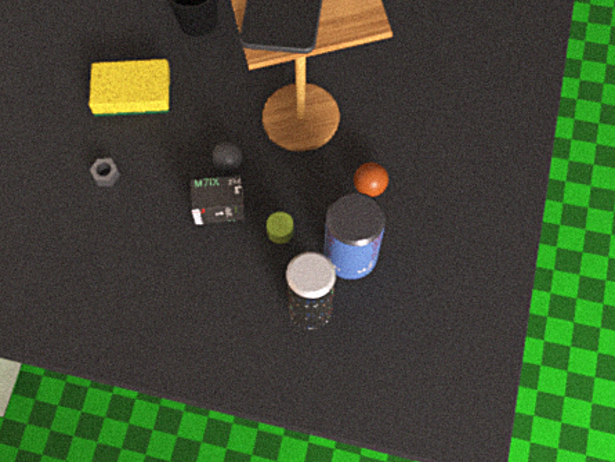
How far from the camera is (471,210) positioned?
43.34 inches

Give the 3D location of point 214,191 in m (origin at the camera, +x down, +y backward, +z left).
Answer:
(-0.050, -1.059, 0.116)

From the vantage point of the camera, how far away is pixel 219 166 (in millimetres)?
1096

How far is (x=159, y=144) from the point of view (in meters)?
1.14

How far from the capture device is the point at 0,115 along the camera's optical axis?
3.788 feet

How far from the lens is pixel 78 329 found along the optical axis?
3.406ft

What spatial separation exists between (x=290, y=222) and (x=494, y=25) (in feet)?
1.34

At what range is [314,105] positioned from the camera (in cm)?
115.0

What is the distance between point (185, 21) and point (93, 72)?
0.477 feet

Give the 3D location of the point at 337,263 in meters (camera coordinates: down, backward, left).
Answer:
(0.039, -1.023, -0.036)

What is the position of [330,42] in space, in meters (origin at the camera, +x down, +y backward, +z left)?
(-0.188, -0.859, -0.023)

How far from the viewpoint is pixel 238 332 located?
1.04 m

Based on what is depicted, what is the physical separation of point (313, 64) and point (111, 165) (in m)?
0.31

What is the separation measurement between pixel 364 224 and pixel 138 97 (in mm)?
378

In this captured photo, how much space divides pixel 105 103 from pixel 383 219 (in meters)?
0.42

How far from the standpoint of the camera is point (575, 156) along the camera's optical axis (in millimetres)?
1968

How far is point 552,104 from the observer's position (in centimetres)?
115.9

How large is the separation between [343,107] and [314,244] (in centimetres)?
20.2
